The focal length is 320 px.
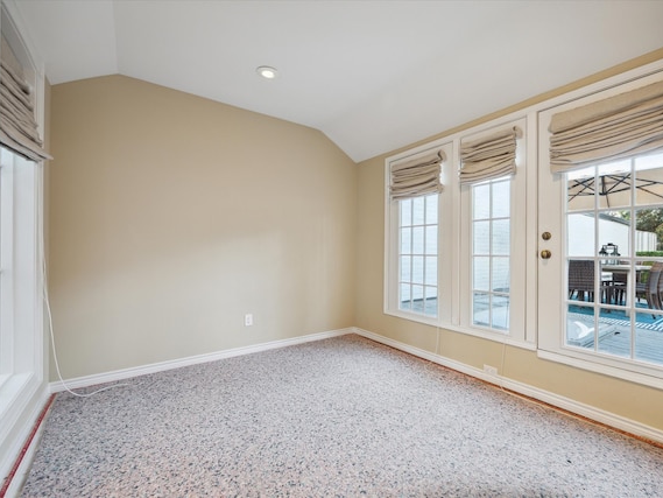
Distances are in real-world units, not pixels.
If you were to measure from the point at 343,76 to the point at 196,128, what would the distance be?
1.43 meters

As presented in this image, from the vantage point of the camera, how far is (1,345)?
6.46 ft

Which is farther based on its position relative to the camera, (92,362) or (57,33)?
(92,362)

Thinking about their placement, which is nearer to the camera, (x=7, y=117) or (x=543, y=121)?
(x=7, y=117)

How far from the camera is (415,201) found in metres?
3.35

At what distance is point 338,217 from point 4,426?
3114 mm

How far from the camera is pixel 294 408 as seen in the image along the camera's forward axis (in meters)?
2.16

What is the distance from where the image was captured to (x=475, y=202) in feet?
8.88

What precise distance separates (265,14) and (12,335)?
2517 mm

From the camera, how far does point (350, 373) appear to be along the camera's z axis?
274cm

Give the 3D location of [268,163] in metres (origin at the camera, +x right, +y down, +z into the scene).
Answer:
(-0.66, -0.90, 3.38)

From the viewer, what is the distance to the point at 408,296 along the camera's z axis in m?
3.40

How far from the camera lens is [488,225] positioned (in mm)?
2599

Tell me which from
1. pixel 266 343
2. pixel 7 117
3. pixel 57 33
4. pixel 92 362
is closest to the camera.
pixel 7 117

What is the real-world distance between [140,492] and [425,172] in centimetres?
304

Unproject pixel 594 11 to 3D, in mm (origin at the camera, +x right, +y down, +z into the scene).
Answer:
(1462, -1317, 1699)

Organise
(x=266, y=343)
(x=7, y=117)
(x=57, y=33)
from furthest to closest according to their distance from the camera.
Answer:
(x=266, y=343)
(x=57, y=33)
(x=7, y=117)

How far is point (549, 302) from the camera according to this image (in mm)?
2184

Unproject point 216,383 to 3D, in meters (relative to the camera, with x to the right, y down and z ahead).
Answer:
(-0.91, 1.07, 2.56)

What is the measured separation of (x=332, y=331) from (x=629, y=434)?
8.80 ft

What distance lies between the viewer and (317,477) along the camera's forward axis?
1513 millimetres

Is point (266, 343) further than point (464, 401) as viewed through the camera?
Yes

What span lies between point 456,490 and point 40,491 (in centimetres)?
186
